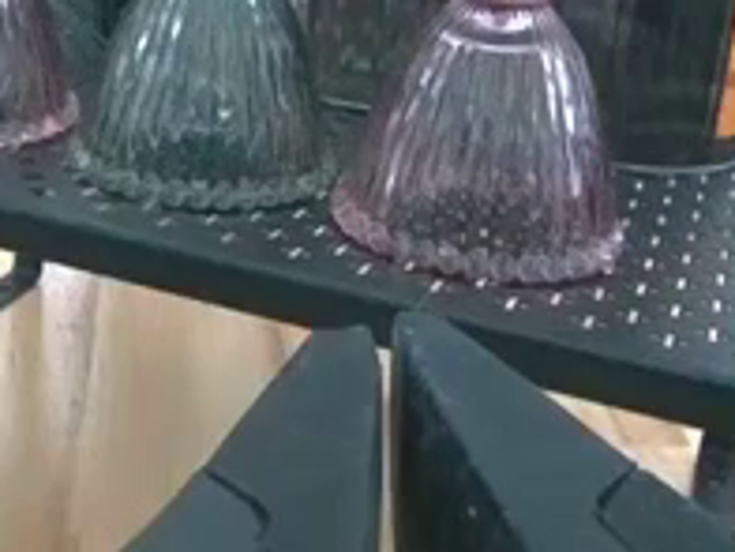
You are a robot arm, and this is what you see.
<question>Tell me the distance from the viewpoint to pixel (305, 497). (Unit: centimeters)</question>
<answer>Roughly 7.2 centimeters</answer>
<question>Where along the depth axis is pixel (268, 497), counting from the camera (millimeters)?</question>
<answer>Roughly 72 millimeters</answer>
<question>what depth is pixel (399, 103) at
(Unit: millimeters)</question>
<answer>Roughly 277 millimeters</answer>
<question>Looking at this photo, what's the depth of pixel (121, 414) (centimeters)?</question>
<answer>Roughly 45.7 centimeters</answer>
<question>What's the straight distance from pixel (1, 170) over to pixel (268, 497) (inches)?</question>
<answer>Roughly 9.6 inches</answer>
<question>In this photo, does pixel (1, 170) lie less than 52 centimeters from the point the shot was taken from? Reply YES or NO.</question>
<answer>YES</answer>
